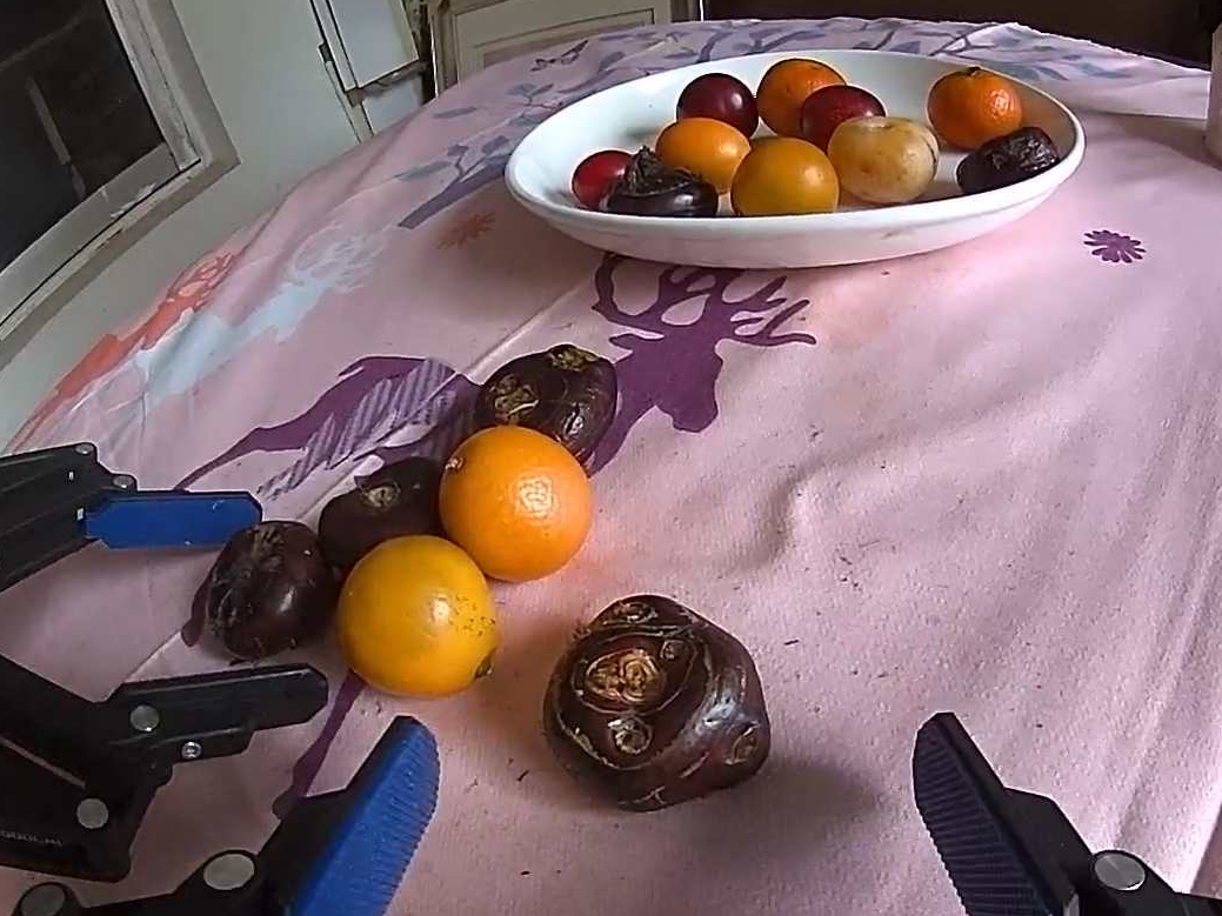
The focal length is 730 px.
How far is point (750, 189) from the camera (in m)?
0.23
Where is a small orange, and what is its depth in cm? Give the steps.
Location: (513, 493)
Edges: (460, 447), (572, 555)
Span in pixels = √((572 - 460)² + (555 - 447)²) = 156 px
Real span ≈ 3.6 cm
Distance = focal length × real span / span in pixels = 730 × 3.6 / 156 = 16.8 cm
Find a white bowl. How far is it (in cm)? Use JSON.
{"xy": [625, 116], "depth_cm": 35.3}
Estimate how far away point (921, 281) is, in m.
0.23
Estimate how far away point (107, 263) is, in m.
0.90
